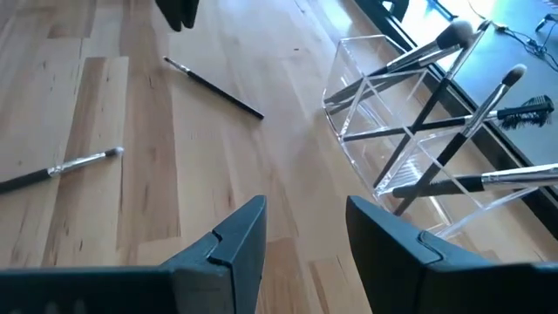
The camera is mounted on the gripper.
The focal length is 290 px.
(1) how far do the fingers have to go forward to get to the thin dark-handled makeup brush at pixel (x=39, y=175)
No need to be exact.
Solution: roughly 10 centimeters
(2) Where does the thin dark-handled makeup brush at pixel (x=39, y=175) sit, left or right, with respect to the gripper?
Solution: left
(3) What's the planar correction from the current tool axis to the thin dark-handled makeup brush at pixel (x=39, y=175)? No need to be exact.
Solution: left: 20 centimeters; down: 3 centimeters
